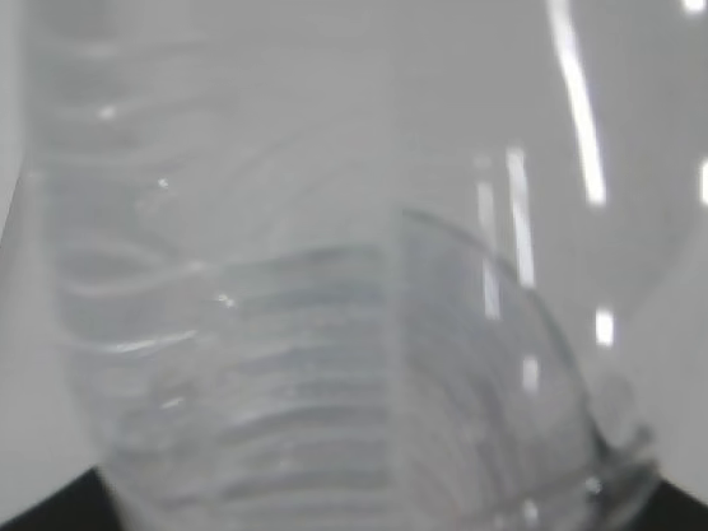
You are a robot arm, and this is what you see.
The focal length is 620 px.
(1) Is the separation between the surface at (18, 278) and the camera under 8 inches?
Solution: No
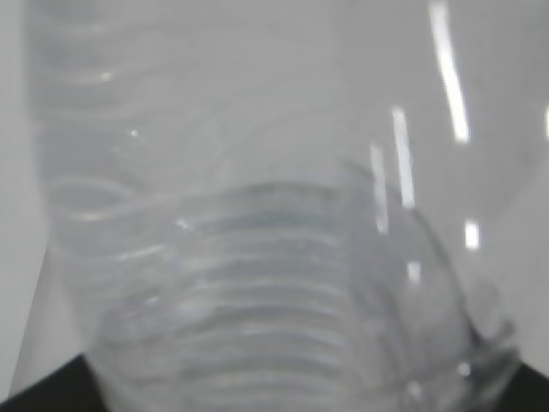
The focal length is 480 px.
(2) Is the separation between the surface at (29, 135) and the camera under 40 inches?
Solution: Yes
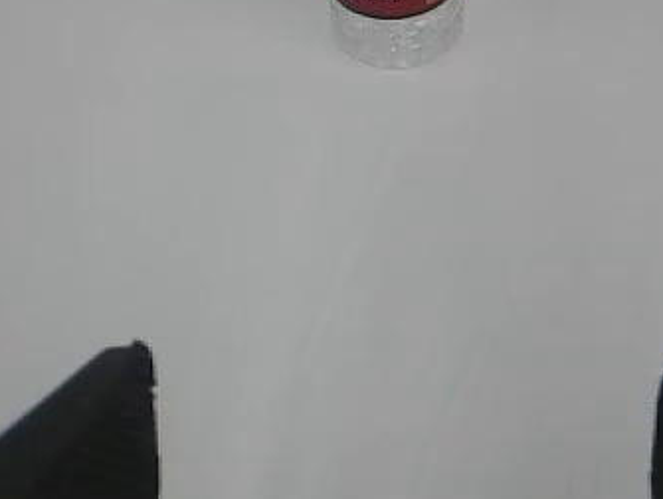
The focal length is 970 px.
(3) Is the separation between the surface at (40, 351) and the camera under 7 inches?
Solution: No
